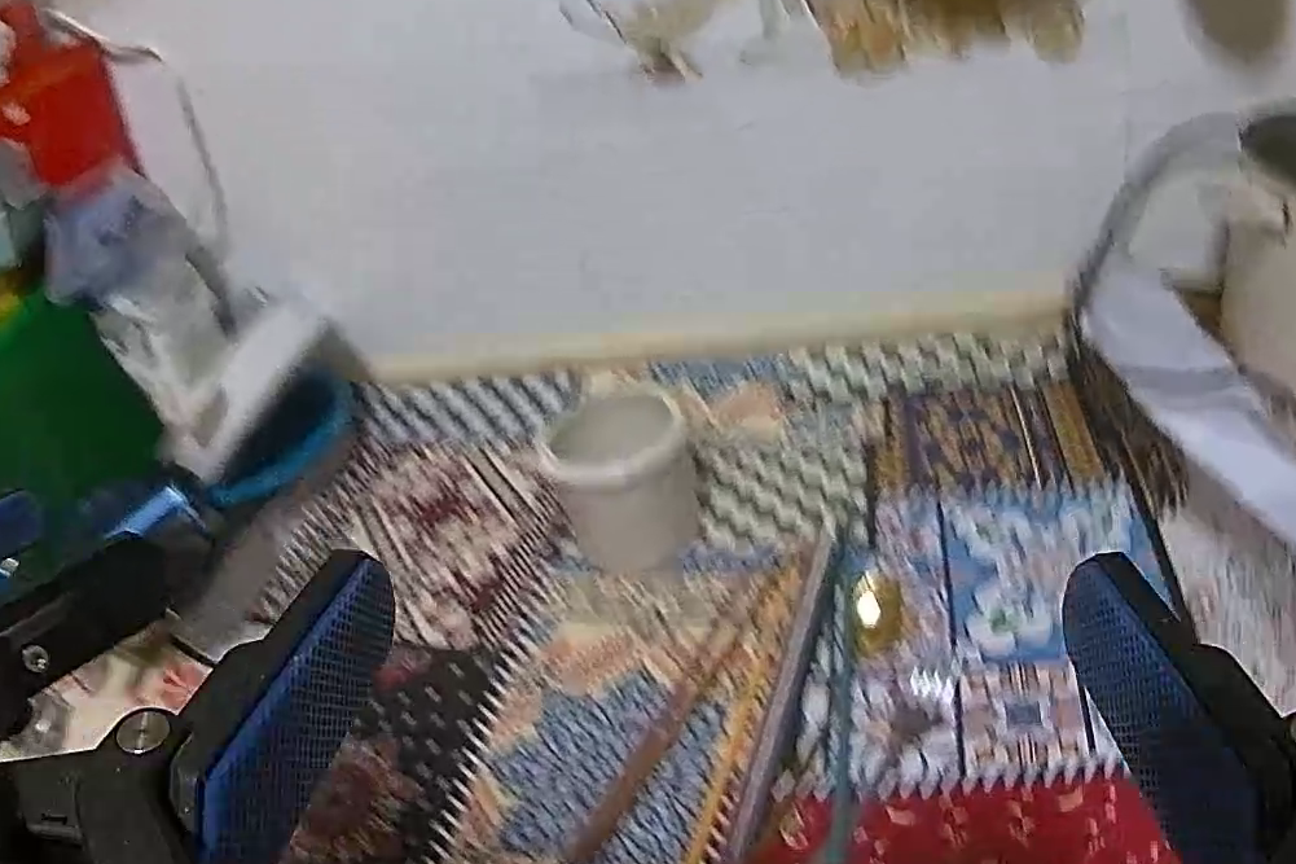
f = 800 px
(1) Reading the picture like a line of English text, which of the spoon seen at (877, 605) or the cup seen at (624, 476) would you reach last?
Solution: the spoon
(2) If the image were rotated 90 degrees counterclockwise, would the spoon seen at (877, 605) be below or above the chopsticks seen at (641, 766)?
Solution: above
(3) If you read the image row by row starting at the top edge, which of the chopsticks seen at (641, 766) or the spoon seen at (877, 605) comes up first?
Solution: the spoon
